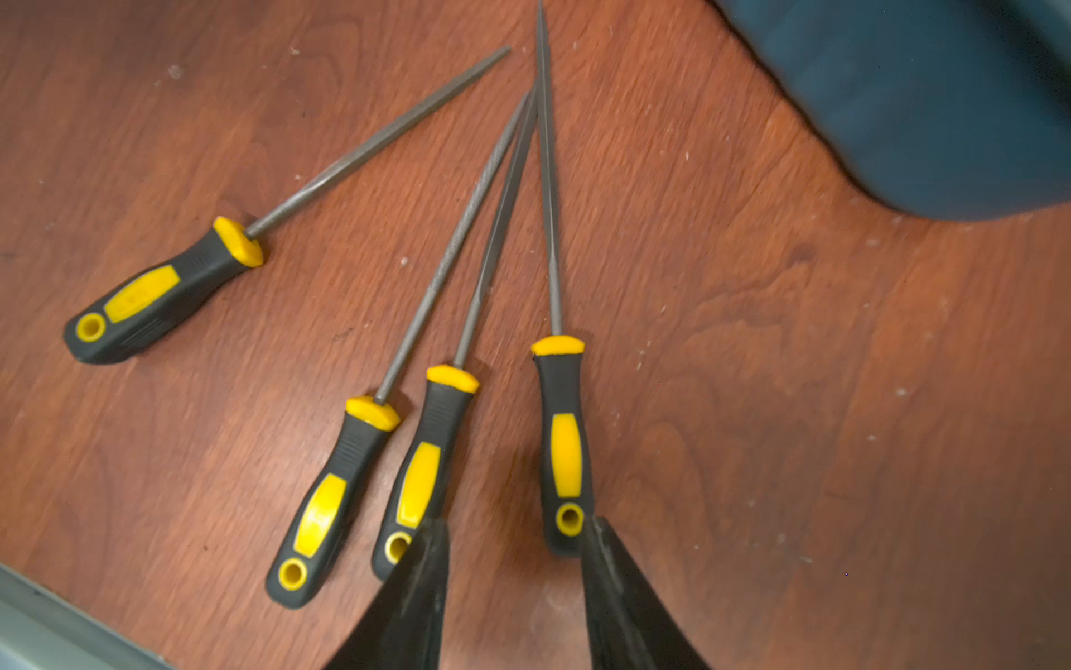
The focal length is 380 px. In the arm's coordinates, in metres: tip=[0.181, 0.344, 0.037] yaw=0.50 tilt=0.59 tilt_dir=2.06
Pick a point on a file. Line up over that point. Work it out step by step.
File: pixel (563, 453)
Spot straight below the gripper: (525, 508)
Gap right in the picture ≈ 0.011 m
Gap up in the picture ≈ 0.019 m
Picture right, in the arm's axes = (cos(yaw), sin(yaw)) = (cos(0.50), sin(0.50)) = (0.878, 0.479)
Picture up, in the arm's axes = (-sin(yaw), cos(yaw)) = (-0.479, 0.878)
Move = gap right × picture right + gap up × picture up = 0.011 × (0.878, 0.479) + 0.019 × (-0.479, 0.878) = (0.001, 0.022) m
Target = tip + move = (0.181, 0.344) + (0.001, 0.022) = (0.182, 0.366) m
Distance to move = √(0.001² + 0.022²) = 0.022 m
Lined up to begin with (within 0.02 m)? 0.022 ≥ 0.02, so no
